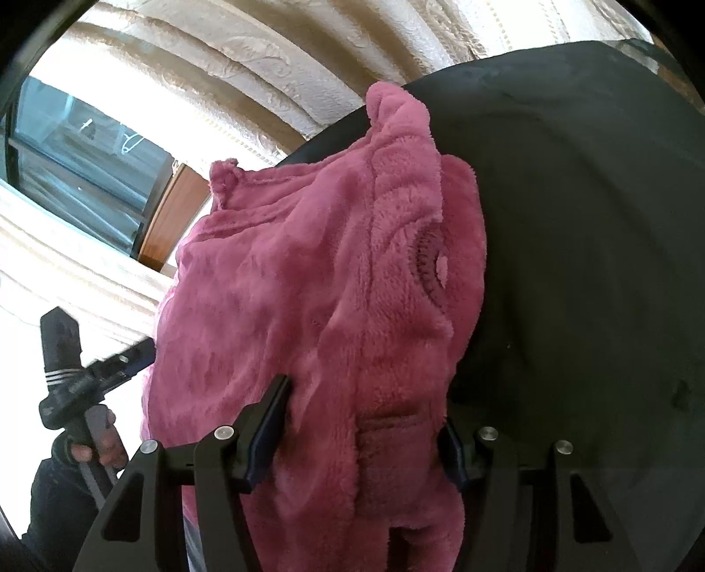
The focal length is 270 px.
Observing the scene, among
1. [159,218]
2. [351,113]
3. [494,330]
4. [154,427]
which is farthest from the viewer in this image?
[159,218]

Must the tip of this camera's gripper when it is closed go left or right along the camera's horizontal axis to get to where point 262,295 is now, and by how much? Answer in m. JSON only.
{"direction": "left", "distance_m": 0.051}

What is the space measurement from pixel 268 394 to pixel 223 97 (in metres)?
0.387

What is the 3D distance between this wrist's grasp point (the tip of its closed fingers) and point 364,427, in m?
0.048

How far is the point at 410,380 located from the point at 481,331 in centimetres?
5.9

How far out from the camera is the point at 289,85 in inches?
9.63

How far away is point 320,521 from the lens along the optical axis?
76 millimetres

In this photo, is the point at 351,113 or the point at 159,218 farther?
the point at 159,218

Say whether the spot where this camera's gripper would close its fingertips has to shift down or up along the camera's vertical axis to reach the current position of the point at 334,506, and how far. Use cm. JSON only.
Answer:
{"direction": "down", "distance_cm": 3.3}

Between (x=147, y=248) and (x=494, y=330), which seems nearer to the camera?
(x=494, y=330)

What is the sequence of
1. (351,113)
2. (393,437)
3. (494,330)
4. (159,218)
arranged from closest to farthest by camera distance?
(393,437), (494,330), (351,113), (159,218)

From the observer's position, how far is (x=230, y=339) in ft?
0.523

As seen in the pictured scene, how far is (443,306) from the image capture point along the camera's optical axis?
8.9 centimetres

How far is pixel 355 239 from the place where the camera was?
0.336 ft

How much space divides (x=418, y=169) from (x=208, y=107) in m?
0.351

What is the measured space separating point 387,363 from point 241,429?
0.055 meters

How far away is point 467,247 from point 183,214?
2.647ft

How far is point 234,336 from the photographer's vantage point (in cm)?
15.7

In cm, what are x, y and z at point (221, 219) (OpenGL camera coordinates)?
(-12.7, 8.2, -22.9)

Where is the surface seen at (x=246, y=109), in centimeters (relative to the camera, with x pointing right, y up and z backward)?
(-15.3, 27.7, -28.9)

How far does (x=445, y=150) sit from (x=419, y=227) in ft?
0.432

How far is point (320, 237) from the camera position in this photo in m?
0.122

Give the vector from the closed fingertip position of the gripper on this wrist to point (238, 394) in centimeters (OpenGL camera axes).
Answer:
(-6.6, -1.3, -0.7)

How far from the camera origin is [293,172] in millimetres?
228

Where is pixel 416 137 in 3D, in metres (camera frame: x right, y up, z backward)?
(0.027, 0.075, -0.103)

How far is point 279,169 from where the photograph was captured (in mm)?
235
